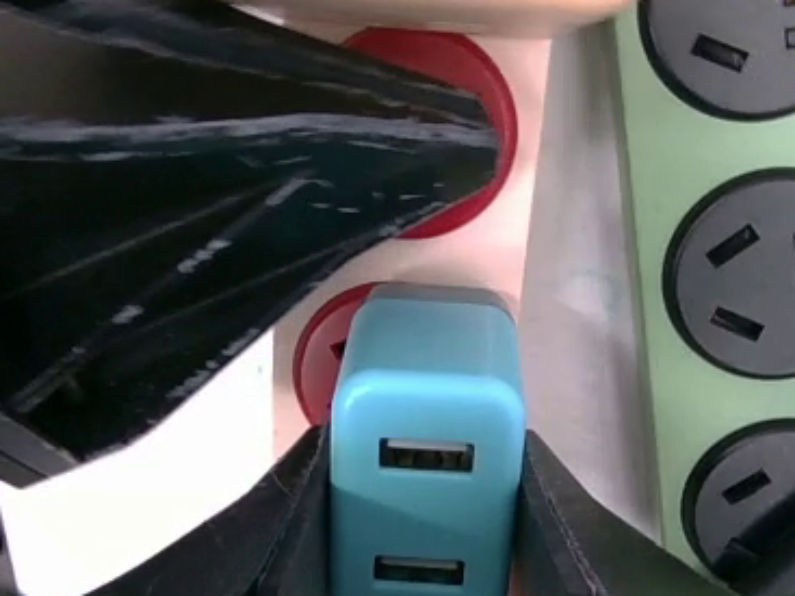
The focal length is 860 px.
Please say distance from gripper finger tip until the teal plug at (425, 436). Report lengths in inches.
1.2
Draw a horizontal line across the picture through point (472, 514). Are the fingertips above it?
yes
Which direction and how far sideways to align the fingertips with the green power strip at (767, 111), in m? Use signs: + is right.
0.056
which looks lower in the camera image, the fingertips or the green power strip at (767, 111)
the fingertips
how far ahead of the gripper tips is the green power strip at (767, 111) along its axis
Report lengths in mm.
36
